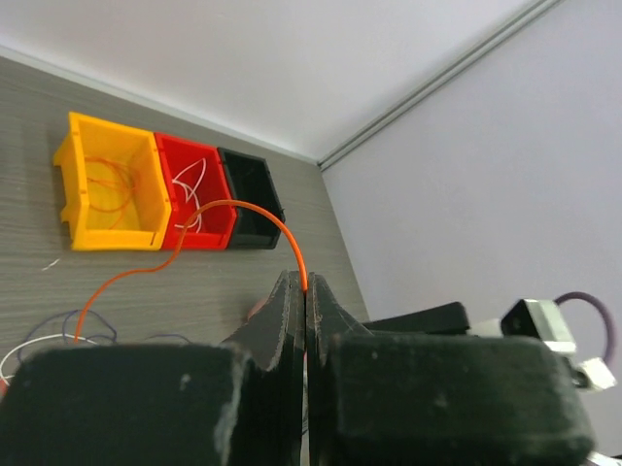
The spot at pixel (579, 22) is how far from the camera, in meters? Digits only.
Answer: 0.754
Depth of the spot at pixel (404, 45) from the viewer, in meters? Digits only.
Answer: 0.804
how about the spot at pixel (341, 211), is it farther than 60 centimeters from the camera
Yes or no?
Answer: yes
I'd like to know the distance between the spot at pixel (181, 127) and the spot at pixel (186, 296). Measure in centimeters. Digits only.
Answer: 35.3
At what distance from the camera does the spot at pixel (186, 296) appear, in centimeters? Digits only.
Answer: 59.6
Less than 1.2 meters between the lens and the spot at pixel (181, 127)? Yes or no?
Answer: yes
